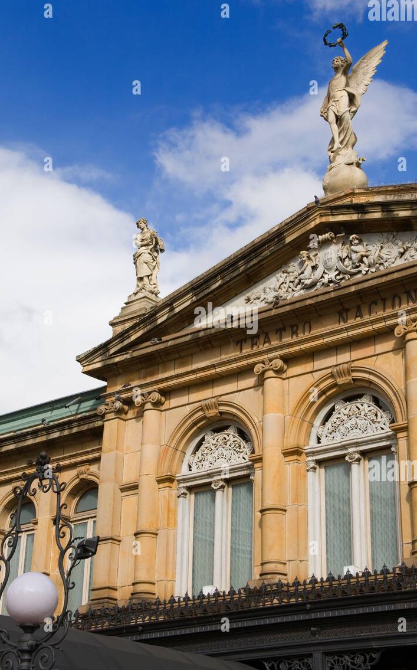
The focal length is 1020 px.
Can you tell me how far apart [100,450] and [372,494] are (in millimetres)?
8723

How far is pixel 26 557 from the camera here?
26.4 meters

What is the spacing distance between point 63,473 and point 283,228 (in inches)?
366

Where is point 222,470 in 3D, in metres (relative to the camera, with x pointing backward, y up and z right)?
(-21.75, -2.88, 0.30)

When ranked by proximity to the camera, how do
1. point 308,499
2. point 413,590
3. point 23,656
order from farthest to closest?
point 308,499 > point 413,590 > point 23,656

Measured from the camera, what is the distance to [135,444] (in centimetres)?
2318

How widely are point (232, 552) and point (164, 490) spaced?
7.15ft

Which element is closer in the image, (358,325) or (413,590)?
(413,590)

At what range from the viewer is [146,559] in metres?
21.5

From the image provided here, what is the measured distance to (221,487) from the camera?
21.6 meters

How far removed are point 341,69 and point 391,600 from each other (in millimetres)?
12221

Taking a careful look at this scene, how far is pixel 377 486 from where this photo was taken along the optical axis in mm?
19356

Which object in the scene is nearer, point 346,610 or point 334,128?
point 346,610

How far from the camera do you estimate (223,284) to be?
74.8 feet

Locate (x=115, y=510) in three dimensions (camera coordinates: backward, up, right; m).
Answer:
(-22.61, -3.88, -2.06)

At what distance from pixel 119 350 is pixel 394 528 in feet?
27.2

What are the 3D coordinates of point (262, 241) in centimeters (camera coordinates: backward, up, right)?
(-2233, 205, 117)

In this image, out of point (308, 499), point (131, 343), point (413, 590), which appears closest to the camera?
point (413, 590)

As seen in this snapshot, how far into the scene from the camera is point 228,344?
73.2ft

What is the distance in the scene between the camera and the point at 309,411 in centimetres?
2069

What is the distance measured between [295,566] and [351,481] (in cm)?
195

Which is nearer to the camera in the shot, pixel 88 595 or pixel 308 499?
pixel 308 499

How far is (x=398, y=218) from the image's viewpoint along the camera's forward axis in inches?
800
